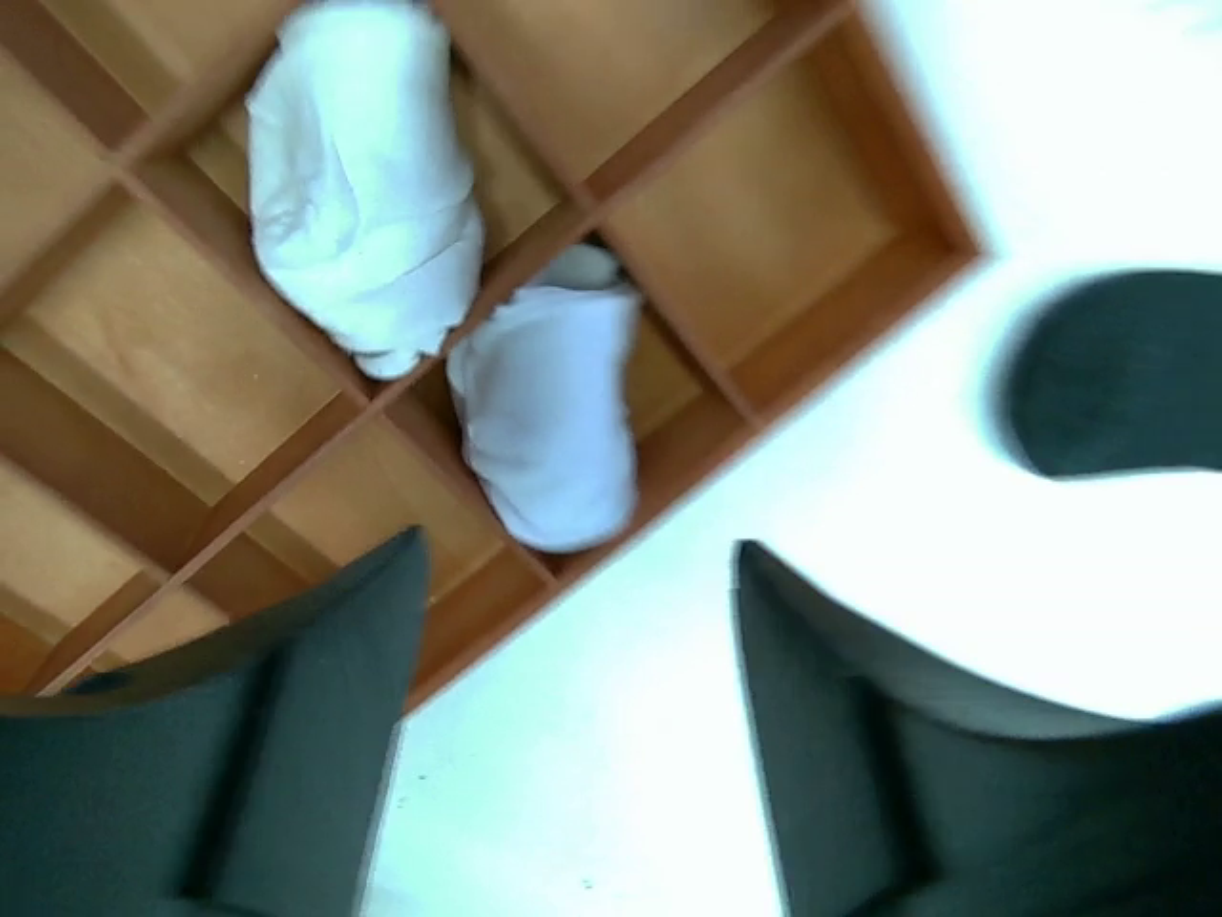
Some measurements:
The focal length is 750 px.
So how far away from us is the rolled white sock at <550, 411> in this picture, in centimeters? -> 22.1 cm
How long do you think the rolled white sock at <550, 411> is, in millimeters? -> 88 mm
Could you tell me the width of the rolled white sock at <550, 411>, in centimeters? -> 5.6 cm
